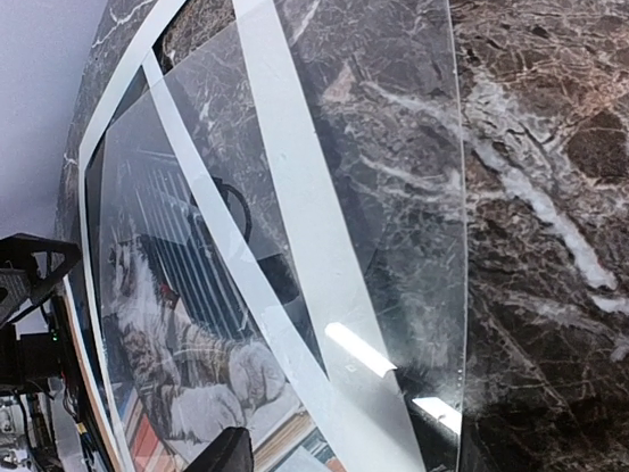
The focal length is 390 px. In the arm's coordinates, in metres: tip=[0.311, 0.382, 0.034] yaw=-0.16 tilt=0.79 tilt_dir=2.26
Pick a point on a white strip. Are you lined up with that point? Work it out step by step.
White strip: pixel (382, 462)
Spot straight below the gripper: (392, 425)
Gap right in the image: about -0.003 m
Gap up in the image: about -0.014 m
Image right, in the arm's axes = (cos(yaw), sin(yaw)) = (cos(-0.16), sin(-0.16)) = (0.987, -0.159)
Image up, in the arm's axes = (-sin(yaw), cos(yaw)) = (0.159, 0.987)
Move = gap right * image right + gap up * image up = -0.003 * (0.987, -0.159) + (-0.014) * (0.159, 0.987) = (-0.005, -0.013) m
Target = tip + move = (0.311, 0.382) + (-0.005, -0.013) = (0.306, 0.369) m
Distance to move = sqrt((-0.005)^2 + (-0.013)^2) = 0.014 m
Lined up (within 0.02 m)? 0.014 < 0.02, so yes
